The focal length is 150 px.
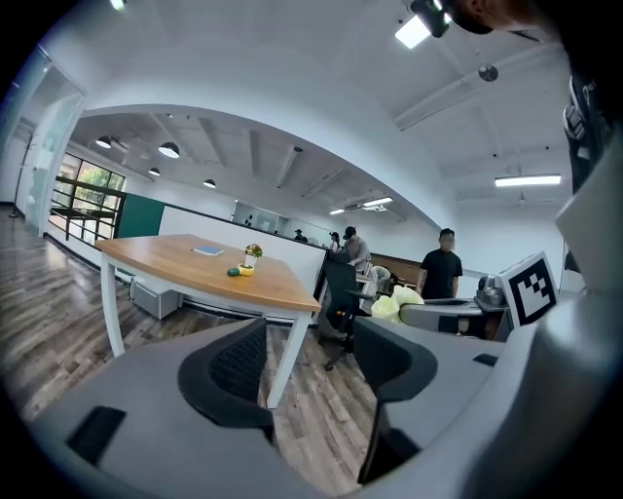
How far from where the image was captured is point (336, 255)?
1673 mm

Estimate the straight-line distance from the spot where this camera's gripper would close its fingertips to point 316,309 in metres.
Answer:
0.535

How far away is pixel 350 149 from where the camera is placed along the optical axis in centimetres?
176.4

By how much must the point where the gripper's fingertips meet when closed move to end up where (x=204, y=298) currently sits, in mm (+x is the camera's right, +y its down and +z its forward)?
(-401, 132, 354)

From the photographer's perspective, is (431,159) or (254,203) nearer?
(431,159)

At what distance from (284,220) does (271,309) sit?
5005 mm

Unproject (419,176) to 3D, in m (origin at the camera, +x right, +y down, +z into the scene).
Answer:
(2.043, -1.361, 2.262)

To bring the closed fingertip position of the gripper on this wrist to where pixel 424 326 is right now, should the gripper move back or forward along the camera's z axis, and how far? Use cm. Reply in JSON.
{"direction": "forward", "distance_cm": 3.7}

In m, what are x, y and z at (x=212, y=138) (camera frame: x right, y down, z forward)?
(-2.770, -3.106, 3.132)

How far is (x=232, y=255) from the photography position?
98.5 cm

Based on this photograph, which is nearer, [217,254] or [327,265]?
[217,254]

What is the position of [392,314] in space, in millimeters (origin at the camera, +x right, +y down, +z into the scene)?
(108, 86, 170)

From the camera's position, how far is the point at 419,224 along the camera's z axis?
396.0 centimetres

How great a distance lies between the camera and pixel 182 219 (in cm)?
117.3

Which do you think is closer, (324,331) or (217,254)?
(217,254)

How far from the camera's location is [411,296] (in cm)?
17.6

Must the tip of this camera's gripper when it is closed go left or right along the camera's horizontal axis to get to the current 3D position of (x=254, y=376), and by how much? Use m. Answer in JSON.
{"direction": "left", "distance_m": 0.040}

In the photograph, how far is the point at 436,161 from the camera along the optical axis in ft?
7.467

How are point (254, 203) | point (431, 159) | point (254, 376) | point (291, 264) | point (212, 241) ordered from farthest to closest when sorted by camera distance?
point (254, 203), point (431, 159), point (291, 264), point (212, 241), point (254, 376)

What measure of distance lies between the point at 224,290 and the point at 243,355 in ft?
1.668

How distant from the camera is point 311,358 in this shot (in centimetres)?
126.6

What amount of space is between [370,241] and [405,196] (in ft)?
10.955

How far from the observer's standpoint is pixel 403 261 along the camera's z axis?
4107 millimetres

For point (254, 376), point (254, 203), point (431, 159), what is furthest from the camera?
point (254, 203)

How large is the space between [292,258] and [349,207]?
4256 mm

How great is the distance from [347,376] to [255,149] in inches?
205.37

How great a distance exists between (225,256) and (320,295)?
1.294 metres
